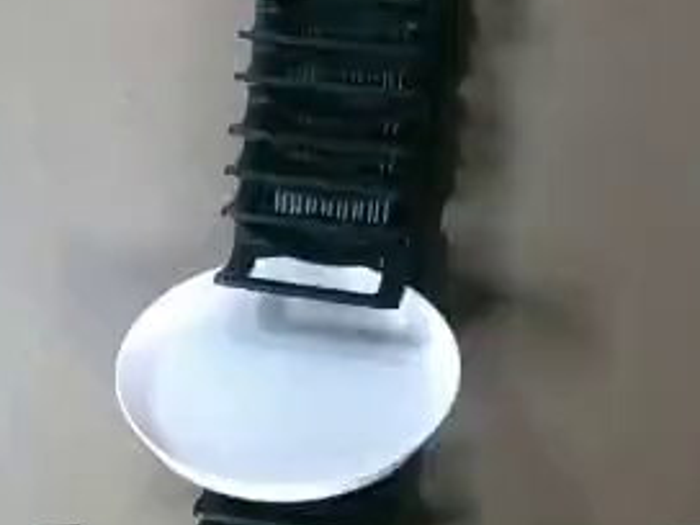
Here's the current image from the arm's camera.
**Question:** What depth would a depth sensor at the camera report for the surface at (410, 34)? A rough figure will do. Reply in plain English.
**Answer:** Seen from the camera, the surface at (410, 34) lies at a depth of 57cm.

**Question:** Give me the depth of the surface at (150, 173). A rough figure will do. Reply in plain English.
**Answer:** The photo places the surface at (150, 173) at a depth of 65cm.

**Question:** Distance of the surface at (353, 333) from the lens? A rough figure will do. Reply in plain English.
**Answer:** From the viewpoint of this photo, the surface at (353, 333) is 60cm away.

**Question:** How far into the scene is the surface at (310, 279), counting from the camera? A rough figure will do. Reply in plain English.
**Answer:** Measured from the camera, the surface at (310, 279) is 60cm away.

**Question:** Find the real distance, not the image one, between the surface at (410, 34) and the surface at (150, 173). A rough figure will do. Reply in plain English.
**Answer:** The surface at (410, 34) and the surface at (150, 173) are 19cm apart.

